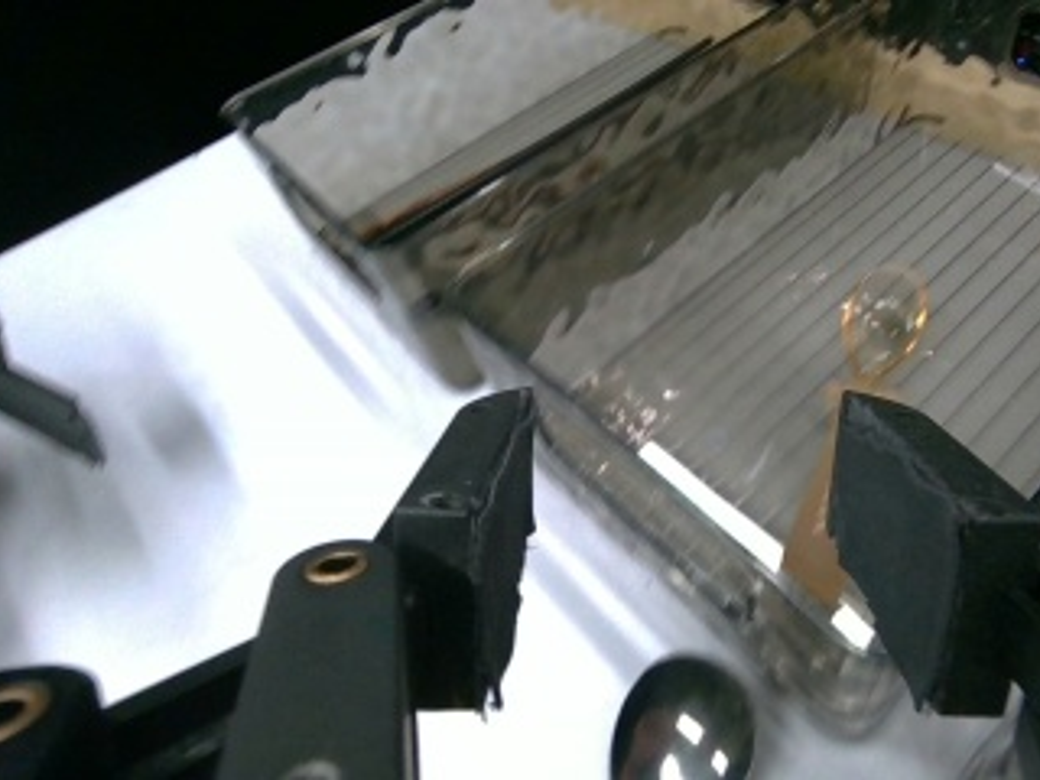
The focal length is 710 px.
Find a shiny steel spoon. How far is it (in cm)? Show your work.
Location: (684, 726)
Endpoints: (619, 718), (752, 718)
Size in pixels = 752 − 619 = 133 px
Physical size ≈ 3.4 cm
Distance from the camera = focal length × physical size / size in pixels = 710 × 3.4 / 133 = 18.2 cm
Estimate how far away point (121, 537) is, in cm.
26.9
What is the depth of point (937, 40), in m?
0.311
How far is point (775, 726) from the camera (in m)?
0.190
